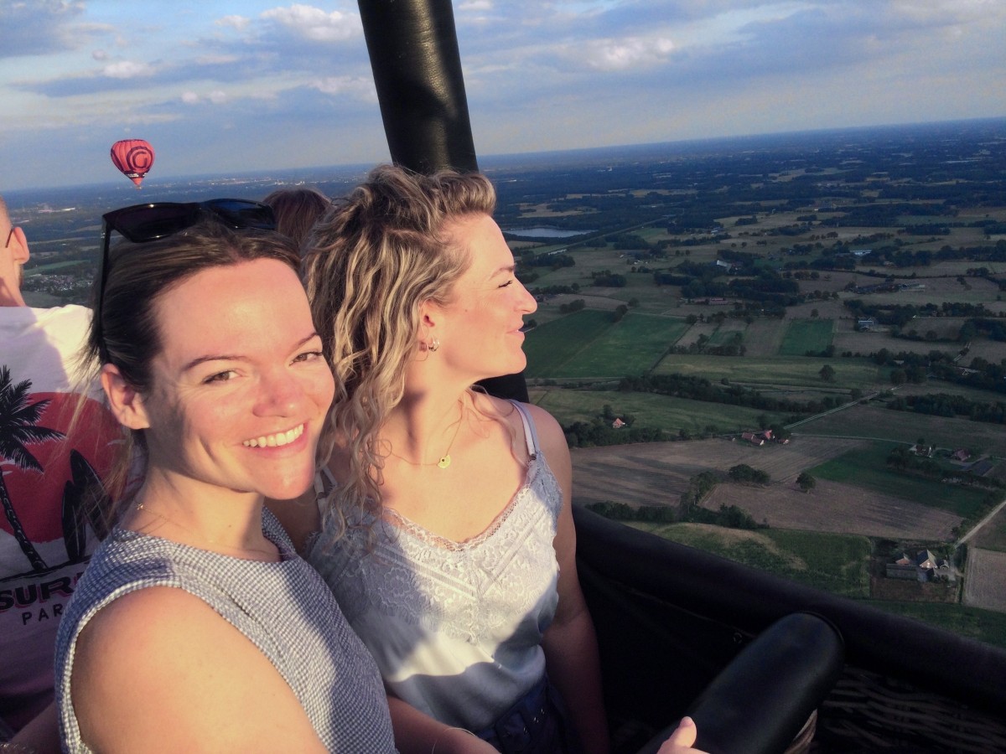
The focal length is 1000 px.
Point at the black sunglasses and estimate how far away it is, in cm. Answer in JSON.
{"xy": [175, 223], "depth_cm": 79.7}
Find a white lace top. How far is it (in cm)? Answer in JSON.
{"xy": [454, 599], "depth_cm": 99.0}
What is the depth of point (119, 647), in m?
0.67
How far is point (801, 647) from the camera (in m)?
0.89
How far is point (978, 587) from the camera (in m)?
1.06
